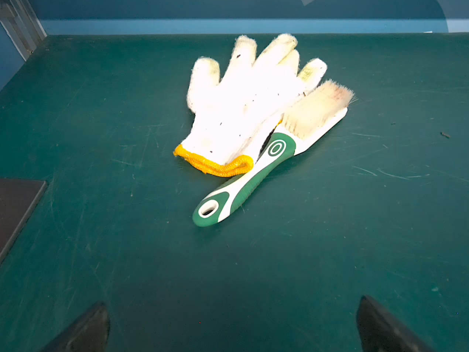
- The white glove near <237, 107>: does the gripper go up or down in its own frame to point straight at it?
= up
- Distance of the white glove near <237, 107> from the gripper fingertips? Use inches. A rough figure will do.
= 6
